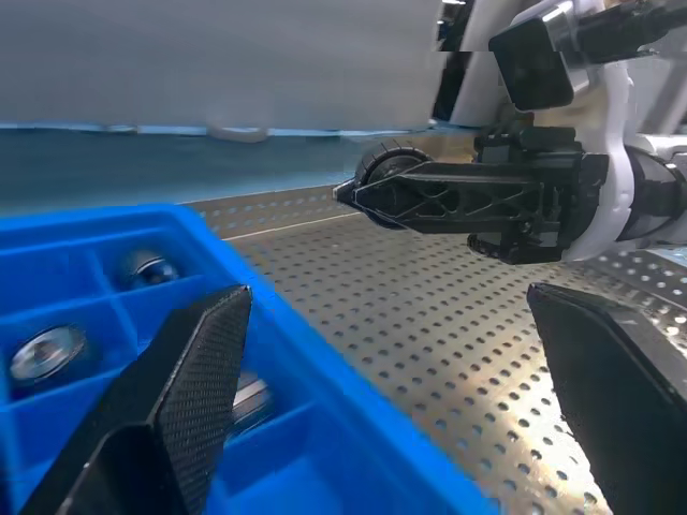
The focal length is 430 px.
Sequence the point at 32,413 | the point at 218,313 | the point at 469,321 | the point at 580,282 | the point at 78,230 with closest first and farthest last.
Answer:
the point at 218,313 < the point at 32,413 < the point at 78,230 < the point at 469,321 < the point at 580,282

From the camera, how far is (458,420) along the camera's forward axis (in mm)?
240

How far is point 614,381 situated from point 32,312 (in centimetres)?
23.1

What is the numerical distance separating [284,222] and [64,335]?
246mm

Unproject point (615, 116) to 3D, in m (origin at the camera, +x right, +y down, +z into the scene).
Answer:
(0.120, -0.064, 0.181)

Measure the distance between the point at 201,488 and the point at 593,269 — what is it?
49.2 centimetres

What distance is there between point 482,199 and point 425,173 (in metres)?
0.026

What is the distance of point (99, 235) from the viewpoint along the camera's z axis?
0.822 ft

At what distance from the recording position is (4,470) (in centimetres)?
13.9

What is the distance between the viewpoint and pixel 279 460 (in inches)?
7.05

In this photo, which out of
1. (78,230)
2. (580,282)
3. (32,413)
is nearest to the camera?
(32,413)

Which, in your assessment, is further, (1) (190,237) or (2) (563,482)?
(1) (190,237)

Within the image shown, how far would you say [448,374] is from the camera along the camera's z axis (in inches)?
10.74

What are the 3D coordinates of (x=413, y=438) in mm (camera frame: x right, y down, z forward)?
(26, 65, 153)

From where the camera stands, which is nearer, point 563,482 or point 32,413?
point 32,413

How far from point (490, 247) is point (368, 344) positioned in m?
0.118

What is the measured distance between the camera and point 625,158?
0.183 meters

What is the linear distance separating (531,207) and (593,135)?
0.050 m

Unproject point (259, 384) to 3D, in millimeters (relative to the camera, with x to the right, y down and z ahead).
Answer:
(-37, 55, 186)

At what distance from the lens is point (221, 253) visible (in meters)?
0.240

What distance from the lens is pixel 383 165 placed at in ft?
0.576

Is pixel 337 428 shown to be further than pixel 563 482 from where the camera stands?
No

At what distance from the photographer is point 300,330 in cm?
19.4
